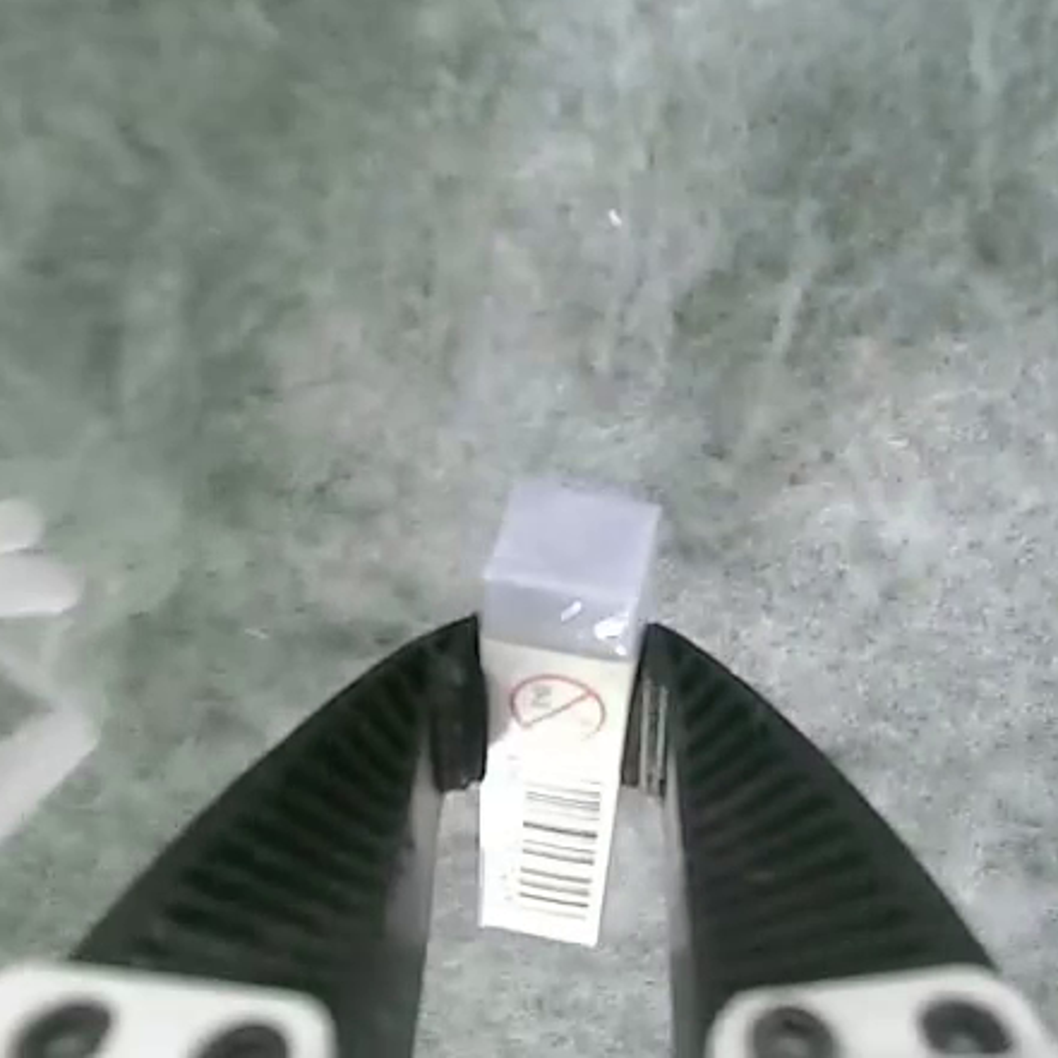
Q: What's the small white eraser @ (564, 579)'s width?
A. 17 mm
B. 36 mm
A: A
Q: distance from camera to the small white eraser @ (564, 579)?
A. 200 mm
B. 119 mm
A: B
